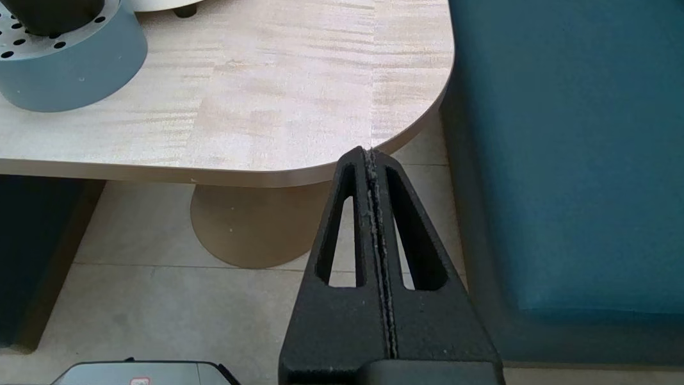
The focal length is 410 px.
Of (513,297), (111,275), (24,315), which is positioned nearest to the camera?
(513,297)

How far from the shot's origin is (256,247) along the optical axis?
0.958 m

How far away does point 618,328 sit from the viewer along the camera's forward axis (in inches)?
23.02

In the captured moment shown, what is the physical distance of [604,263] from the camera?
22.01 inches

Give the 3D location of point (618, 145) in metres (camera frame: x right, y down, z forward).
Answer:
(0.438, -0.075, 0.659)

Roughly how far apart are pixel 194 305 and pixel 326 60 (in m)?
0.770

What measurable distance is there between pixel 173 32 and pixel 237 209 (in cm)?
61.9

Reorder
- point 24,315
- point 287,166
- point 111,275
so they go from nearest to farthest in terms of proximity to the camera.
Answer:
point 287,166, point 24,315, point 111,275

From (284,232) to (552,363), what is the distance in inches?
24.96

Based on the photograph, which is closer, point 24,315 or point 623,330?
point 623,330

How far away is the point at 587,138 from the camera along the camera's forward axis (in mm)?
667

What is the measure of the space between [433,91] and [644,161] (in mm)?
516

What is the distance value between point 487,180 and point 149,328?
0.776 metres

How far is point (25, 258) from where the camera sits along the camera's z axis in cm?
79.5

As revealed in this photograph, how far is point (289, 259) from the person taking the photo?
3.219 ft

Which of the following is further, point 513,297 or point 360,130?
point 513,297

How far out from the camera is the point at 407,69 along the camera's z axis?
0.329 metres

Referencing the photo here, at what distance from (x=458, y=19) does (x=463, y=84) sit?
0.172 metres

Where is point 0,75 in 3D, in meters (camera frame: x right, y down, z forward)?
(-0.239, -0.081, 0.272)

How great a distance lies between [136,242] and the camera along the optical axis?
1.013 meters

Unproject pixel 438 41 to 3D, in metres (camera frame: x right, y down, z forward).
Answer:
(0.081, -0.129, 0.348)

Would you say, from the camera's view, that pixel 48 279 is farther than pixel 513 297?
Yes

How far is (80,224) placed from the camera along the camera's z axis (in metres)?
0.970
